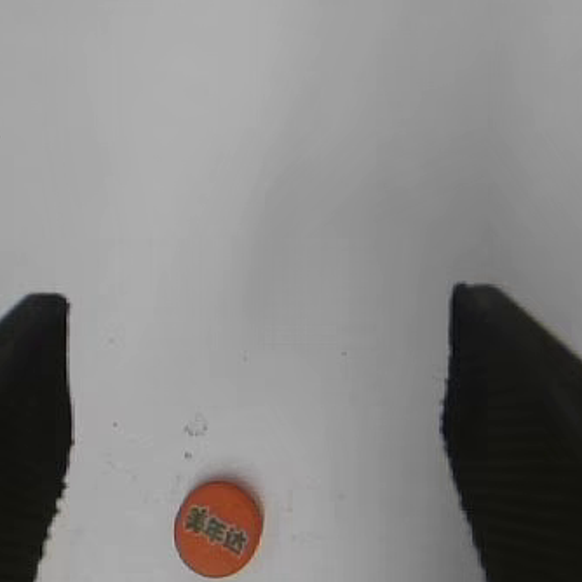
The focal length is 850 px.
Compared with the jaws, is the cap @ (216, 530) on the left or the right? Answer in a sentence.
The side of the gripper that the cap @ (216, 530) is on is the left.
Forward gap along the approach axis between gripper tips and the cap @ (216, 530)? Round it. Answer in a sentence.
The approach depth from the fingertips to the cap @ (216, 530) is about 4 inches.
